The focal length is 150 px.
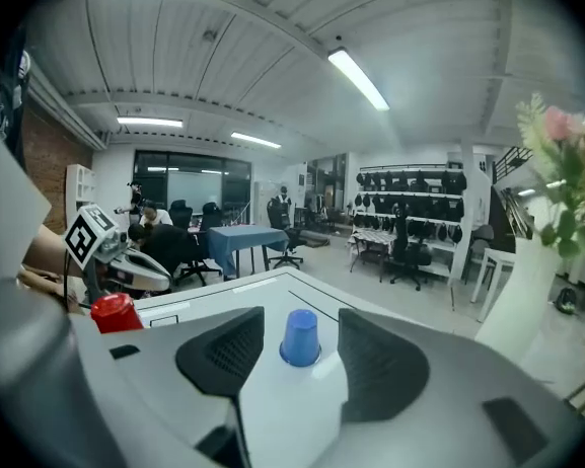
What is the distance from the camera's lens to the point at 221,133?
11.078 feet

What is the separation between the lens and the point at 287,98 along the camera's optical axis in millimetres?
2121

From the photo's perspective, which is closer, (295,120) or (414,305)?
(414,305)

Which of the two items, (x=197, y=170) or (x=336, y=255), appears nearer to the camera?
(x=336, y=255)

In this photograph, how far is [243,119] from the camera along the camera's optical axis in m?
2.593

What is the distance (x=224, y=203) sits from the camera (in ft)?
15.589

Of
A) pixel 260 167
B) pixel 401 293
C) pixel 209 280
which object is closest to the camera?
pixel 401 293

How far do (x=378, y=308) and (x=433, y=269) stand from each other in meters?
2.799

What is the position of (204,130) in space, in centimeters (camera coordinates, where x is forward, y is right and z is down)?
(310.2, -221.3, -256.8)

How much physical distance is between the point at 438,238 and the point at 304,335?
9.678ft

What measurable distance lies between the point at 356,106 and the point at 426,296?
10.669 ft

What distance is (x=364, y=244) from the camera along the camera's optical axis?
2724 mm

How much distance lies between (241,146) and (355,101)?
11.941 feet

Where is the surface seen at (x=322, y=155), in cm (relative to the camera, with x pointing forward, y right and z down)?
(438.1, 92.3, -244.5)

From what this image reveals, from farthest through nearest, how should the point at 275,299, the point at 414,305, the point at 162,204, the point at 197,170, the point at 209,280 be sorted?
the point at 197,170 → the point at 162,204 → the point at 209,280 → the point at 414,305 → the point at 275,299

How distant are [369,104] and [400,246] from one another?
2397 mm

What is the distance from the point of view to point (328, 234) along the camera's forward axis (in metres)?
4.698

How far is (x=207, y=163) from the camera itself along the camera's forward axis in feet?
14.049

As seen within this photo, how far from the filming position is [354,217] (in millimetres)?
3032

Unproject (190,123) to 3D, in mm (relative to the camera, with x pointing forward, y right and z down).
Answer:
(2670, -2343, -2500)

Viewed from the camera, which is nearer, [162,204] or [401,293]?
[401,293]

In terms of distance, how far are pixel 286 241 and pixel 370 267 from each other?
5.837ft

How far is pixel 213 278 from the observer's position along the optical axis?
207.7 centimetres
